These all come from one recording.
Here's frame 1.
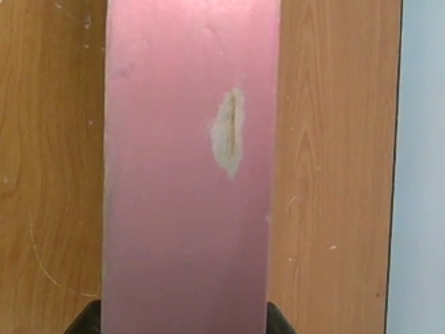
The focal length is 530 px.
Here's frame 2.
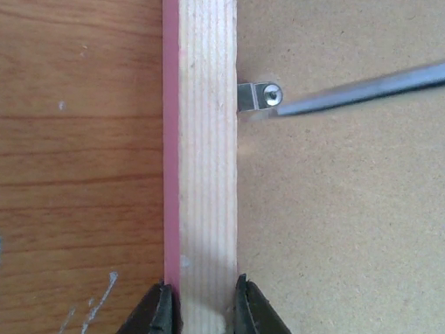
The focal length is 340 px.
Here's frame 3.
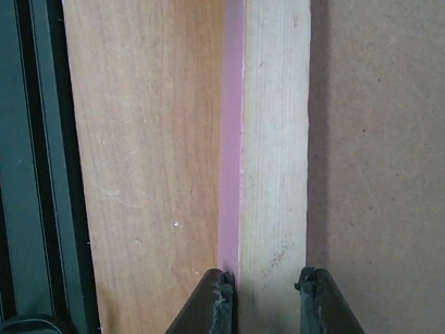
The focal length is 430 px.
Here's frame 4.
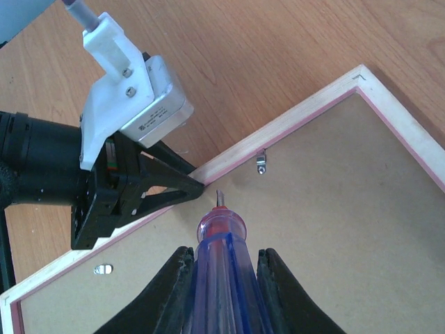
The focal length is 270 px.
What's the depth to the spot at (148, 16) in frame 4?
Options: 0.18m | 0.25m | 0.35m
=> 0.35m
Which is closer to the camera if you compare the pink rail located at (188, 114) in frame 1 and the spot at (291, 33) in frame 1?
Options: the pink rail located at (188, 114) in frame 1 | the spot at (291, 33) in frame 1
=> the pink rail located at (188, 114) in frame 1
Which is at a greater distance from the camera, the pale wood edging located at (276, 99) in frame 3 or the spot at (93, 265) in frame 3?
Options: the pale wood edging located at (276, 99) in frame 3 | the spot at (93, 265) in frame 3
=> the spot at (93, 265) in frame 3
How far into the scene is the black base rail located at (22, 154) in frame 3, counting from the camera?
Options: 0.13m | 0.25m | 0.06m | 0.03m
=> 0.25m
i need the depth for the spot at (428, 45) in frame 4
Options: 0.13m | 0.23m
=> 0.23m
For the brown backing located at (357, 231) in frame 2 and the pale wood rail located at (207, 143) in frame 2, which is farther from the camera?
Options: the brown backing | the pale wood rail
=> the brown backing
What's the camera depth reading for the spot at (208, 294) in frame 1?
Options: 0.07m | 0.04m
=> 0.07m
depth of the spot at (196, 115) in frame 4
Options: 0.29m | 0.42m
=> 0.29m
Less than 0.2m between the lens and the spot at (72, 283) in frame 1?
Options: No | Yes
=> No
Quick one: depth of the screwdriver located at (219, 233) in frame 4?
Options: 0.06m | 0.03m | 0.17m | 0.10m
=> 0.10m
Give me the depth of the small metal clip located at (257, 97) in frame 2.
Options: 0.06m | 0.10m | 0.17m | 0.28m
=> 0.10m
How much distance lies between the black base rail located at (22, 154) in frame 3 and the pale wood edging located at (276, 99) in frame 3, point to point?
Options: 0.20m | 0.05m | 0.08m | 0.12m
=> 0.20m
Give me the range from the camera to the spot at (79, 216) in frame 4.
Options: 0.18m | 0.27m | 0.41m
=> 0.18m
